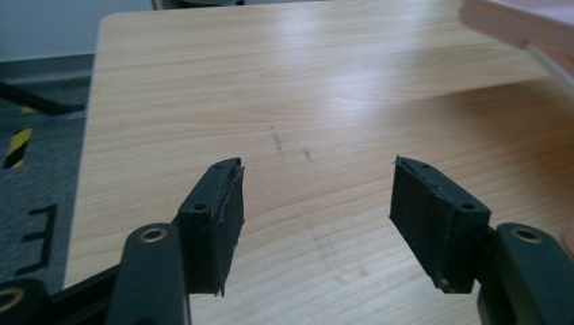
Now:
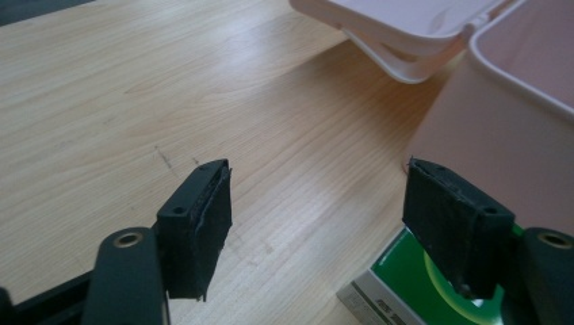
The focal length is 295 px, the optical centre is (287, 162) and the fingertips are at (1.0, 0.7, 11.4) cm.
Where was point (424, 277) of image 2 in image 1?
out of view
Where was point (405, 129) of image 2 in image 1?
[570, 197]
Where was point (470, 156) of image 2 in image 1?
out of view
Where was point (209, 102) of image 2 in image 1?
[334, 103]
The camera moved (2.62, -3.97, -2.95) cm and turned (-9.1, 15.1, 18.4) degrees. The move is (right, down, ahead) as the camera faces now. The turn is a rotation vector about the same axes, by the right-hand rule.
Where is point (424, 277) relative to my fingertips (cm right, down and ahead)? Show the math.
Same point in image 1: out of view, so can't triangulate
Depth ≈ 14.7 cm
Right of the camera = (x − centre x) × depth ÷ focal length = (424 − 287) × 14.7 ÷ 295 = 6.8 cm
Down from the camera = (y − centre y) × depth ÷ focal length = (277 − 162) × 14.7 ÷ 295 = 5.7 cm
Offset = (right, down, depth) − fingertips = (6.8, 5.7, 14.7) − (1.0, 0.7, 11.4) = (5.8, 5.0, 3.3) cm
Is that point where the fingertips would close? no
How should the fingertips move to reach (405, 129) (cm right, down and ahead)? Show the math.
Same point in image 1: (570, 197)
Lens distortion: small
With the camera's turn undone = (570, 197) rotated by (9.1, -15.1, -18.4) degrees = (443, 83)
Parallax in y = 83 − 129 = -46 px
Pixels from centre = 83 − 162 = -79 px
Depth = (focal length × move down − pixels from centre × move ahead) ÷ parallax = (295 × (-3.97) − (-79) × (-2.95)) ÷ (-46) = (-1171.15 − 233.05) ÷ (-46) = -1404.2 ÷ (-46) = 30.5 cm
Right of the camera = (x − centre x) × depth ÷ focal length = (405 − 287) × 30.5 ÷ 295 = 12.2 cm
Down from the camera = (y − centre y) × depth ÷ focal length = (129 − 162) × 30.5 ÷ 295 = -3.4 cm
Offset = (right, down, depth) − fingertips = (12.2, -3.4, 30.5) − (1.0, 0.7, 11.4) = (11.2, -4.1, 19.1) cm
Is that point where the fingertips would close? no
